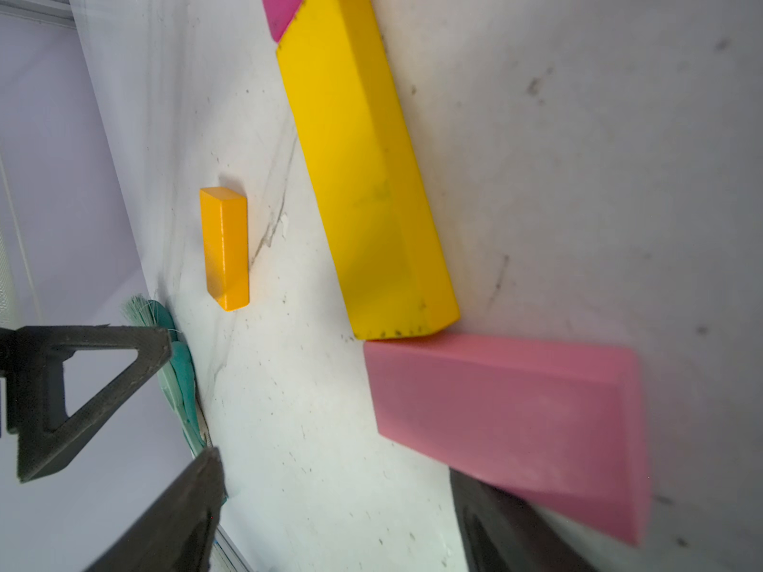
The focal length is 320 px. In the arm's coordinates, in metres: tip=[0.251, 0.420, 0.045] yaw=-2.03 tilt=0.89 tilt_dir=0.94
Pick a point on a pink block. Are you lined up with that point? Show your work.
Pink block: at (506, 425)
Where the gripper would land if lowered straight down: (375, 435)
Offset right in the image: about 0.036 m
Offset up in the image: about 0.029 m
Image right, in the arm's axes = (cos(yaw), sin(yaw)) = (cos(-2.03), sin(-2.03)) = (-0.443, -0.896)
Image up, in the arm's axes = (-sin(yaw), cos(yaw)) = (0.896, -0.443)
Move = offset right * image right + offset up * image up = 0.036 * (-0.443, -0.896) + 0.029 * (0.896, -0.443) = (0.010, -0.045) m
Goal = tip + move = (0.251, 0.420) + (0.010, -0.045) = (0.261, 0.375) m
Length of the move = sqrt(0.010^2 + (-0.045)^2) = 0.046 m
Lined up (within 0.02 m)? 0.046 >= 0.02, so no
